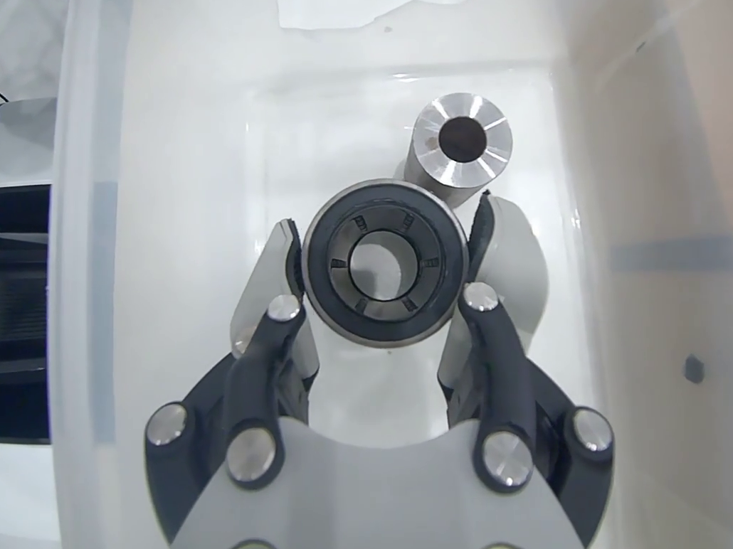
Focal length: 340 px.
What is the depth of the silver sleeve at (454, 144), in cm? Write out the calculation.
Real size ≈ 3.8 cm
Endpoints: (415, 121), (501, 172)
Size in the image = √((501 − 415)² + (172 − 121)²) = 100 px
Depth = focal length × real size ÷ size in the image = 340 × 3.8 ÷ 100 = 12.9 cm
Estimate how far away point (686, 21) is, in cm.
10.6
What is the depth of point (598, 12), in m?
0.144
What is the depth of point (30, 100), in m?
0.439
